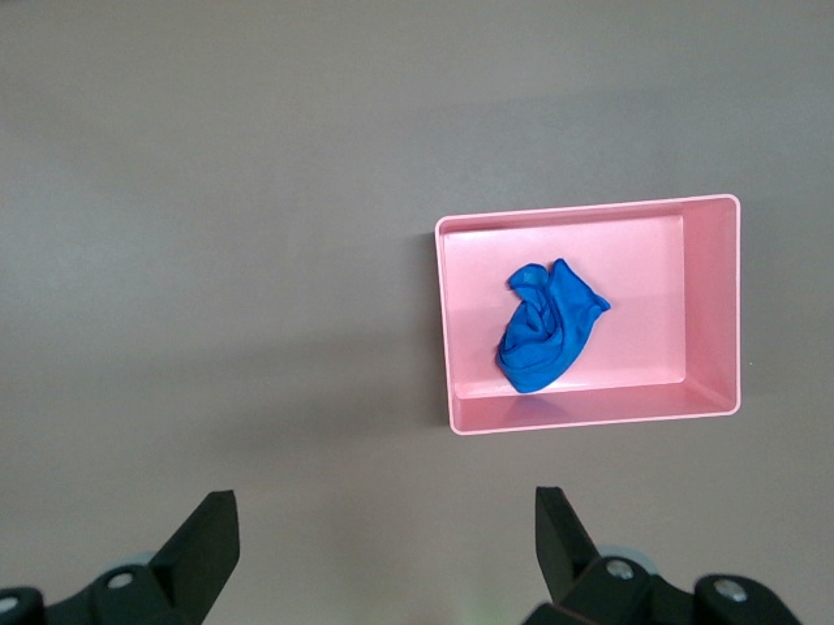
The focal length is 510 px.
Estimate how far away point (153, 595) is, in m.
0.099
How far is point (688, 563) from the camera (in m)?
0.680
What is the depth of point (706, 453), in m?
0.657
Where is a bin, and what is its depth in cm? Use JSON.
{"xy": [710, 298], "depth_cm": 57.9}
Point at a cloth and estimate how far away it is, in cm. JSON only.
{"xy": [547, 326], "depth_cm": 61.9}
